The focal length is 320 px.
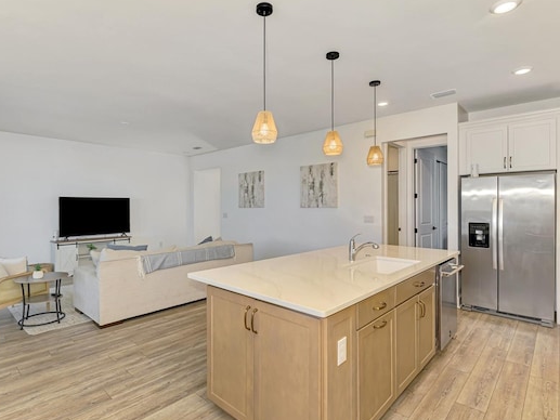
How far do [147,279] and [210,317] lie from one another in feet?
6.91

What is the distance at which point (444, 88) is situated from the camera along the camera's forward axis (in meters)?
3.82

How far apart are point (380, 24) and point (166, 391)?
10.4 feet

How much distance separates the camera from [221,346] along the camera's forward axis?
2040mm

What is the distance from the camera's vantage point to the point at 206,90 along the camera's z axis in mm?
3729

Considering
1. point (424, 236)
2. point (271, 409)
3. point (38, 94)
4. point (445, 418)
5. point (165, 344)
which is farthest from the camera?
point (424, 236)

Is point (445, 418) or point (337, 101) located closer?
point (445, 418)

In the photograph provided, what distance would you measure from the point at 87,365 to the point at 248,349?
1809 mm

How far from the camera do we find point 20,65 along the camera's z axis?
293 cm

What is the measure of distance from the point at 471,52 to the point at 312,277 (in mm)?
2494

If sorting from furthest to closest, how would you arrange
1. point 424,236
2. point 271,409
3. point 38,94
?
point 424,236 → point 38,94 → point 271,409

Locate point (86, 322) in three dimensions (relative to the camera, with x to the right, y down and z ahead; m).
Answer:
(-2.30, 1.33, 3.71)

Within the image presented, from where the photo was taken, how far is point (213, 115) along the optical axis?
476 centimetres

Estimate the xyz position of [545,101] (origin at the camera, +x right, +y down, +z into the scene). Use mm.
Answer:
(3376, -1386, 4292)

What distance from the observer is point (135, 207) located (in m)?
7.31

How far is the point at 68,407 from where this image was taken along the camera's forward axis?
2.15 meters

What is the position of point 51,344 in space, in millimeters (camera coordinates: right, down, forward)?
(-2277, 1343, 3089)

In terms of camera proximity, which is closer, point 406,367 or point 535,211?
point 406,367

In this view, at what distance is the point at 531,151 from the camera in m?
3.85

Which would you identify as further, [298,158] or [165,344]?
[298,158]

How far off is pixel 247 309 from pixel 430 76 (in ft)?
10.1

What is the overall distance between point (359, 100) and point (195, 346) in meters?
3.45

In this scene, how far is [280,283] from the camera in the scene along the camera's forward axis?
1.97 m
